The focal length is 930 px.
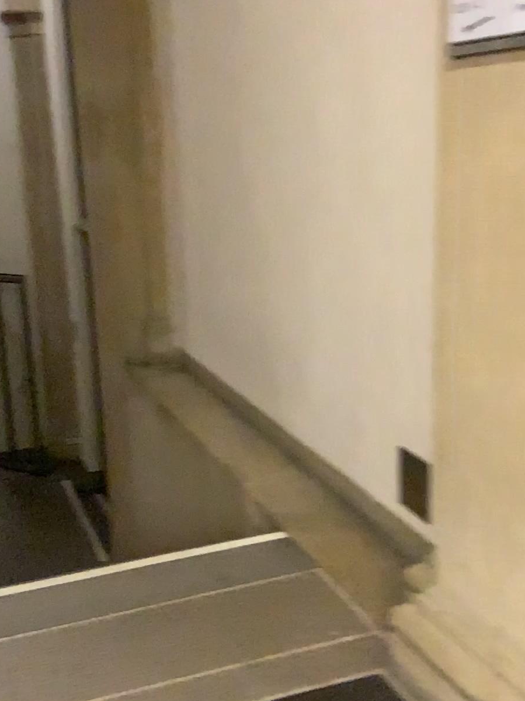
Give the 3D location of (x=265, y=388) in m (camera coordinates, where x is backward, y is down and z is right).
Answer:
(-4.32, 0.18, 0.01)

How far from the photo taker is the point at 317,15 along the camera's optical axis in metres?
3.32

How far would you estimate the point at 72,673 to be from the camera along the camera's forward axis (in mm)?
2571

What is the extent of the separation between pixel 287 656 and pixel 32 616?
82 centimetres

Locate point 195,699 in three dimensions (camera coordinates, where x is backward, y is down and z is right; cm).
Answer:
(-242, 90, -17)

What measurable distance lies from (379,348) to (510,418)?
120 cm

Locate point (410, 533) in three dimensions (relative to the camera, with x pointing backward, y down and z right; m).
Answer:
(-3.14, 0.62, 0.50)

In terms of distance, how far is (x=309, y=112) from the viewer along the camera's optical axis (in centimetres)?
349

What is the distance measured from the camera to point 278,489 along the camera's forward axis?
385cm

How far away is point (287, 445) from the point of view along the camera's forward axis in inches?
165

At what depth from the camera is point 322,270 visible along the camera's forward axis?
3.55m

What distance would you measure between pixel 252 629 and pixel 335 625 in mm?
246

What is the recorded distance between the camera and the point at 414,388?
2913 millimetres

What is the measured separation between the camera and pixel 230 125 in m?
4.35

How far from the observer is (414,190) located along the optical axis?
2808mm
